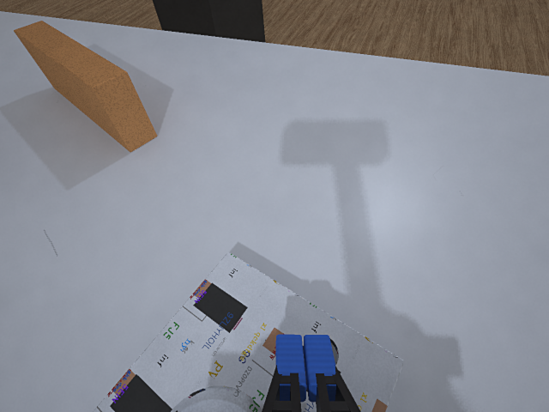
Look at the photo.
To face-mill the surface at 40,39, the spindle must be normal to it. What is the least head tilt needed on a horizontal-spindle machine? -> around 90°
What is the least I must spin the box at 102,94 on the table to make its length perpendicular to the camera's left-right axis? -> around 42°
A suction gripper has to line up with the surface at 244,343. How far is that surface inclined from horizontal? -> around 0°
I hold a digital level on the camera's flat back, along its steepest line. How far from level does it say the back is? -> around 38°
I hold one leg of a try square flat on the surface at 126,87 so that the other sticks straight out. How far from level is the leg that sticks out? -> around 0°
